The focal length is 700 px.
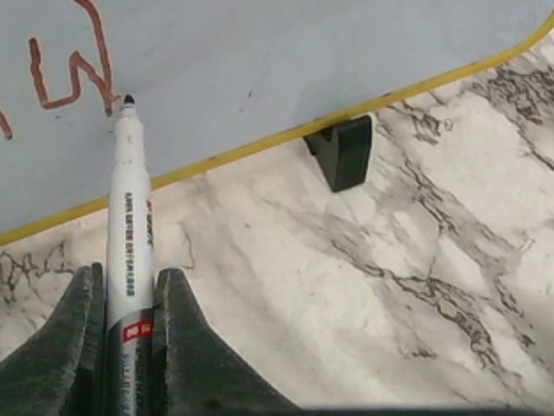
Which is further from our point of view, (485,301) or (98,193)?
(485,301)

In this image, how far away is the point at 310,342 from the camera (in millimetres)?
241

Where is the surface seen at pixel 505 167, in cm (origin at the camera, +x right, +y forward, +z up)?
(8.4, 27.3, 1.5)

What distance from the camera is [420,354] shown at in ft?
0.803

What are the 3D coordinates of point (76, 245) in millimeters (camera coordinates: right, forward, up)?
(-71, 241, -13)

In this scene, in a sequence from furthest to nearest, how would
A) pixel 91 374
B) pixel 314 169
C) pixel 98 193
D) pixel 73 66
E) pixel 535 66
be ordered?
1. pixel 535 66
2. pixel 314 169
3. pixel 98 193
4. pixel 73 66
5. pixel 91 374

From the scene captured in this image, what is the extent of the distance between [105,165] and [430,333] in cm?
12.4

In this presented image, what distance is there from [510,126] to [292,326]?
0.379 feet

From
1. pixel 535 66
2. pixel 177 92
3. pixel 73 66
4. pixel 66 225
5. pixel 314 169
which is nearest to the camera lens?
pixel 73 66

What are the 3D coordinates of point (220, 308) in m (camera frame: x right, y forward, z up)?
(-0.020, 0.241, -0.035)

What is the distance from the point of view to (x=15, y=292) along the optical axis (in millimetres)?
233

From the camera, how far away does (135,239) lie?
145 mm

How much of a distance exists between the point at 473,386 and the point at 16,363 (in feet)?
0.611

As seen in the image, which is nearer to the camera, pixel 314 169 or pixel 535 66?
pixel 314 169

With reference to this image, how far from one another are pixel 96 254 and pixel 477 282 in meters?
0.134

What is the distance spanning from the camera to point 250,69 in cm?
20.6

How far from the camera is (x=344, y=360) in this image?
0.241 m

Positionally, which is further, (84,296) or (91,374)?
(84,296)

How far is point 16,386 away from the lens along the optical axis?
0.083 m

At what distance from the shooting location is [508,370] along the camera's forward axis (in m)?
0.247

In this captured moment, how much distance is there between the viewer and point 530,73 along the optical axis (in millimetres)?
288

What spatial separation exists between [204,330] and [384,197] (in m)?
0.163

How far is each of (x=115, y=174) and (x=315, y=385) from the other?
0.112m
